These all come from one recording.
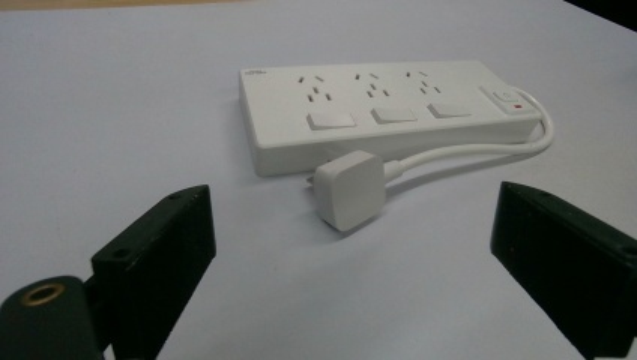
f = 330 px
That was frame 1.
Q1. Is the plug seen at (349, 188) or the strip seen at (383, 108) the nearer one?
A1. the plug

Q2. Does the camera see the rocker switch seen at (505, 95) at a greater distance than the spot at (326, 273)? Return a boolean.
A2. true

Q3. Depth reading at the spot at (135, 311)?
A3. 63 millimeters

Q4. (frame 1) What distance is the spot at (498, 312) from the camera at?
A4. 157 millimeters

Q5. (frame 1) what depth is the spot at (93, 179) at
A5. 182 millimeters

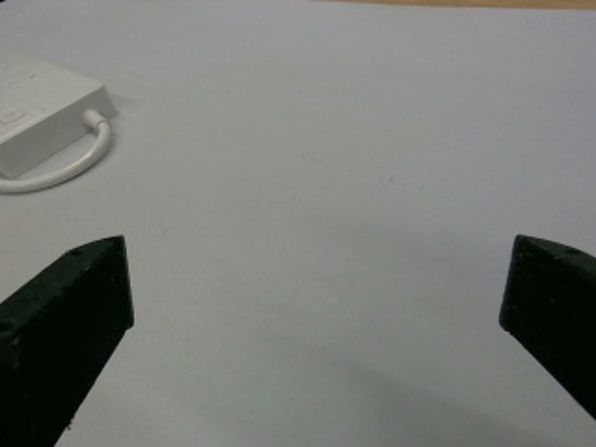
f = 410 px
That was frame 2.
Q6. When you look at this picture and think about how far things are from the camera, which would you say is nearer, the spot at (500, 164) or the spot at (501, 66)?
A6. the spot at (500, 164)

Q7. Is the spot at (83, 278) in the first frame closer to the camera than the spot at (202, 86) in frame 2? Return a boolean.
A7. true

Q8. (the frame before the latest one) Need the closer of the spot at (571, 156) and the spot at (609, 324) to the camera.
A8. the spot at (609, 324)

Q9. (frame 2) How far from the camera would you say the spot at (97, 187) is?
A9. 231 millimeters

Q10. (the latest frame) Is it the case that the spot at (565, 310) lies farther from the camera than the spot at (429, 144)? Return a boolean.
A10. false

